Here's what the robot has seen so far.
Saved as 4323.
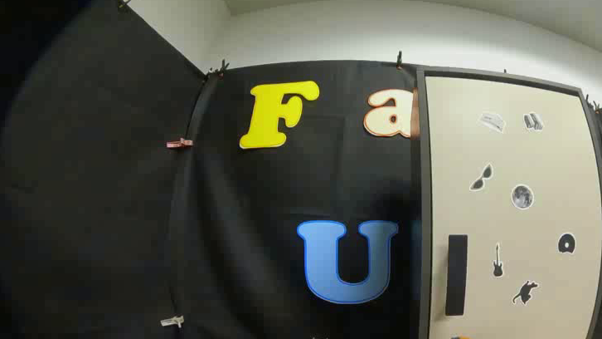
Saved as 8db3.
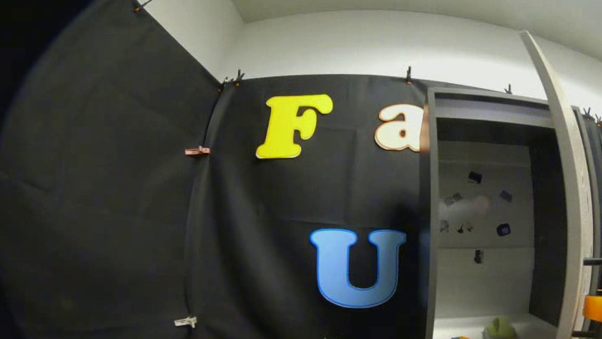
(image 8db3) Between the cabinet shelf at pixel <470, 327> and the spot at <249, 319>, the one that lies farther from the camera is the spot at <249, 319>.
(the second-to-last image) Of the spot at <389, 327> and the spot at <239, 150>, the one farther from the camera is the spot at <239, 150>.
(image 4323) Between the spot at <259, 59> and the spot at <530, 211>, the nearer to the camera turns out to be the spot at <530, 211>.
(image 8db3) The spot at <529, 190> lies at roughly 604 mm from the camera.
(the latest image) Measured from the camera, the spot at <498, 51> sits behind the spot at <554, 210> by 597 mm.
